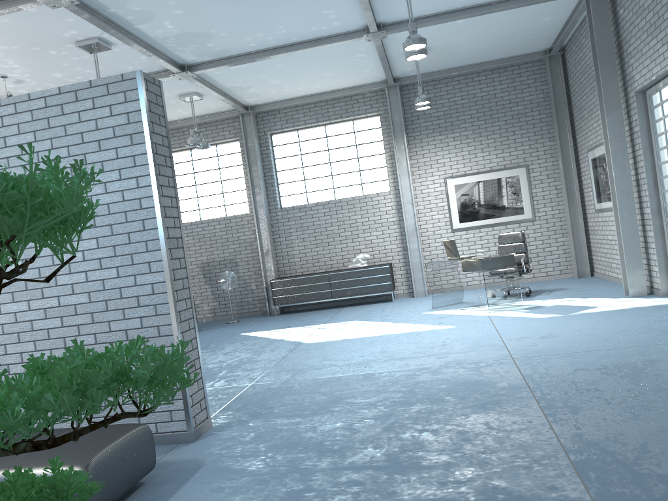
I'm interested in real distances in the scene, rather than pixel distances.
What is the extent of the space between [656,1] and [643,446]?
5.11 meters

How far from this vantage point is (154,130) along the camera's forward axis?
393cm

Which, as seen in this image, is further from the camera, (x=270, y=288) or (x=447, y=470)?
(x=270, y=288)

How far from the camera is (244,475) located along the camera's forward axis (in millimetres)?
3139

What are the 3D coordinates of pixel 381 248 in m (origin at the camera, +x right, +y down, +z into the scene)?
(0.90, -0.03, 10.90)

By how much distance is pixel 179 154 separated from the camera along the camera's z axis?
38.6 feet

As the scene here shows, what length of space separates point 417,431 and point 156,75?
684 cm

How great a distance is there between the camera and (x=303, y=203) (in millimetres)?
11345

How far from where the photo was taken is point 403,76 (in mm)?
10458

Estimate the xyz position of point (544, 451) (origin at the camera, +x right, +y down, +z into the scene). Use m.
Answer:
(1.06, 1.01, 2.90)

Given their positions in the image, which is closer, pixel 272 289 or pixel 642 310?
pixel 642 310

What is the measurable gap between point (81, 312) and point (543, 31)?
8.06 m

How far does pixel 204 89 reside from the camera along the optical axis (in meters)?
9.15

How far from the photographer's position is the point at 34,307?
404 cm

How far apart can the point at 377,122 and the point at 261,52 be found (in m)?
3.48

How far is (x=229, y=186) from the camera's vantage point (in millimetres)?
11602

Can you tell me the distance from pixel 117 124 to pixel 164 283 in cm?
111

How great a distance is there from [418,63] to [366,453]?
723cm

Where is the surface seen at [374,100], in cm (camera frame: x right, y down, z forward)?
(75, -280, 1083)

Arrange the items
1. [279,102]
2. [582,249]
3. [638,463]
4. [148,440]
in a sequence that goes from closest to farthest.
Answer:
1. [638,463]
2. [148,440]
3. [582,249]
4. [279,102]

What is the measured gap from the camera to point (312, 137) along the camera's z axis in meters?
11.3

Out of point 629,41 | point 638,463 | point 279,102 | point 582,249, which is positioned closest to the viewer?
point 638,463

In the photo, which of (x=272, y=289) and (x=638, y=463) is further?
(x=272, y=289)
